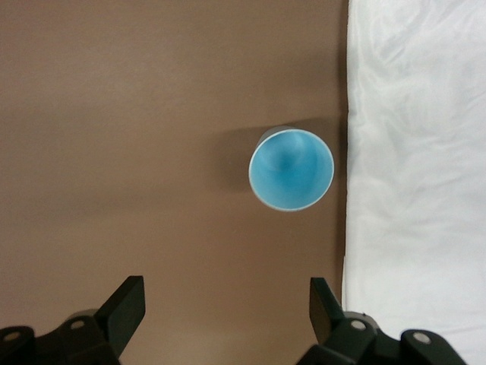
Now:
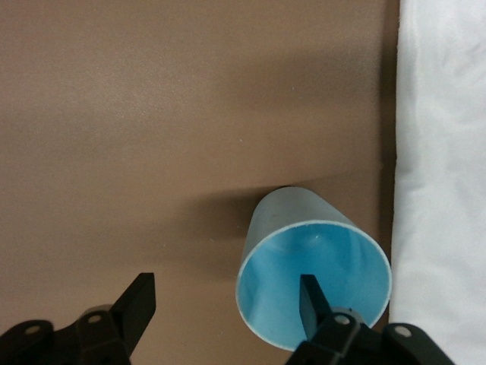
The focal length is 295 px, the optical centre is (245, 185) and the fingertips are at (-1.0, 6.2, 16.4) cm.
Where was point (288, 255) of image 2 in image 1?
[280, 172]
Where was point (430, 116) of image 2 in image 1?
[367, 80]
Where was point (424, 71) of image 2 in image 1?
[363, 51]
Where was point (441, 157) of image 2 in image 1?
[375, 105]
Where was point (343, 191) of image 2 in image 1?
[316, 129]
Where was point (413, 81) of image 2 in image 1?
[356, 57]
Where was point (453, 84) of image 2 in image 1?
[380, 60]
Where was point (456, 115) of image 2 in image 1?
[383, 79]
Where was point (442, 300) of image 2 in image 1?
[380, 203]
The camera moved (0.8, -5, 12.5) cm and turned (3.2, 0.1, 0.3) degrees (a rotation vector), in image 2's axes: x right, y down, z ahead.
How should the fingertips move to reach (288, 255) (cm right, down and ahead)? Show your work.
Match in image 1: (280, 172)
Lens distortion: small
Corrected for the turn = (280, 172) rotated by (-3.2, -0.1, -0.3) degrees = (279, 188)
Shift in y = 188 - 255 = -67 px
Pixels from centre = 188 - 185 = 3 px
Depth = (focal length * move down - pixels from centre * move ahead) / shift = (295 * (-5) - 3 * 12.5) / (-67) = (-1475 - 37.5) / (-67) = -1512.5 / (-67) = 22.6 cm
Right of the camera = (x - centre x) * depth / focal length = (288 - 245) * 22.6 / 295 = 3.3 cm
Down from the camera = (y - centre y) * depth / focal length = (255 - 185) * 22.6 / 295 = 5.4 cm
From the fingertips = (right, down, depth) - fingertips = (3.3, 5.4, 22.6) - (-1.0, 6.2, 16.4) = (4.3, -0.8, 6.2) cm
If I closed now, would that point be between the fingertips? no
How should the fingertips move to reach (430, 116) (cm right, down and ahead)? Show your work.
Match in image 1: (367, 80)
Lens distortion: small
Corrected for the turn = (367, 80) rotated by (-3.2, -0.1, -0.3) degrees = (364, 98)
Shift in x = 364 - 430 = -66 px
Pixels from centre = 364 - 245 = 119 px
Depth = (focal length * move right - pixels from centre * move ahead) / shift = (295 * 0.8 - 119 * 12.5) / (-66) = (236 - 1487.5) / (-66) = -1251.5 / (-66) = 19.0 cm
Right of the camera ~ 12.1 cm
Down from the camera ~ -4.5 cm
From the fingertips = (right, down, depth) - fingertips = (12.1, -4.5, 19.0) - (-1.0, 6.2, 16.4) = (13.1, -10.7, 2.6) cm
If I closed now, would that point be between the fingertips? no
